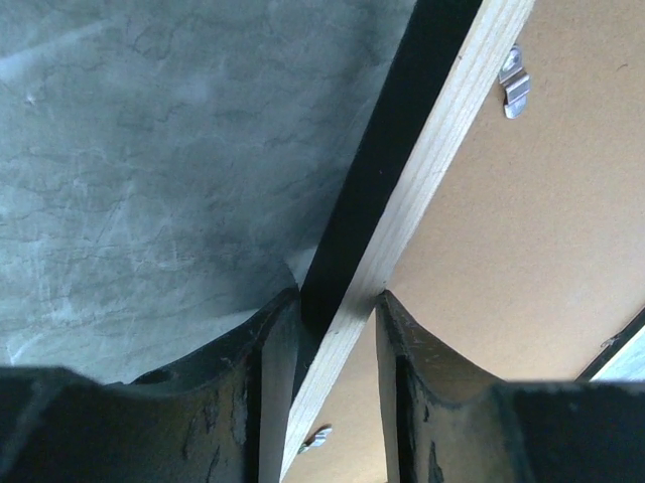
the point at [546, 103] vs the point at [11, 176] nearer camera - The point at [11, 176].
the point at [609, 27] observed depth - 13 centimetres.
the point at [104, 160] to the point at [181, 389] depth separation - 3 centimetres.
